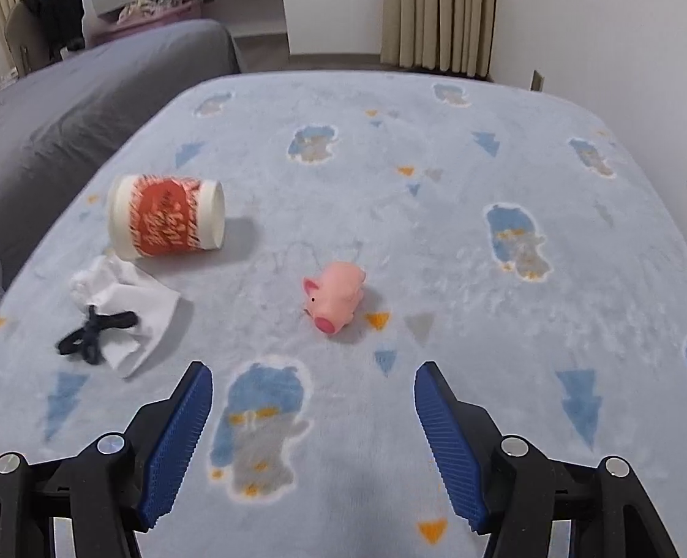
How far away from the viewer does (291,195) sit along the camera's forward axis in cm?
33.2

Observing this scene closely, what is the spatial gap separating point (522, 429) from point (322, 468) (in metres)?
0.12

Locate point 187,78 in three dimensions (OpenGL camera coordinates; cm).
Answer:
(-40.5, 53.9, -84.0)

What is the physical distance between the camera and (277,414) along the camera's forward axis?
20.3 cm

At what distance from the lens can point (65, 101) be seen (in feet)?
1.88

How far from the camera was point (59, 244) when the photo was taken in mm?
305

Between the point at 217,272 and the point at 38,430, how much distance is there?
0.18 metres

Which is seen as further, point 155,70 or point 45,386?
point 155,70

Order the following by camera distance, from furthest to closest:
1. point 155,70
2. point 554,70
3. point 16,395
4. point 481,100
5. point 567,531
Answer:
point 554,70 → point 155,70 → point 481,100 → point 16,395 → point 567,531

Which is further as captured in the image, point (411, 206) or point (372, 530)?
point (411, 206)

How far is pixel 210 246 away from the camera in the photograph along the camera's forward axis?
274mm

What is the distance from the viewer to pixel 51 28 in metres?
1.20

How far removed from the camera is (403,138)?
393mm

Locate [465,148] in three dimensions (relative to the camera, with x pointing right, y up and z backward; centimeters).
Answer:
(13.5, 14.1, -37.9)

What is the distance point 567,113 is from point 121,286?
608 mm

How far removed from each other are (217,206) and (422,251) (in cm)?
16.0

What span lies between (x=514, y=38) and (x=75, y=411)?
65.11 inches

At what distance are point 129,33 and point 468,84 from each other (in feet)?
7.11

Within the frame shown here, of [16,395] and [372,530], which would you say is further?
[16,395]

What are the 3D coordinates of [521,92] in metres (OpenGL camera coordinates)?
(0.292, 0.299, -0.505)

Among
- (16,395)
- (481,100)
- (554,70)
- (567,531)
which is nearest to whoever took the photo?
(567,531)

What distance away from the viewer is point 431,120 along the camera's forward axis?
422 mm

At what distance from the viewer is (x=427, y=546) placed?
152mm
